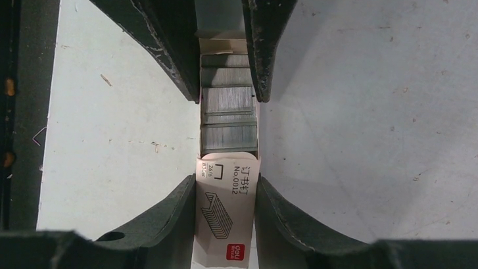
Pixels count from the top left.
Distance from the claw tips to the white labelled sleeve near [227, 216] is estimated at two centimetres.
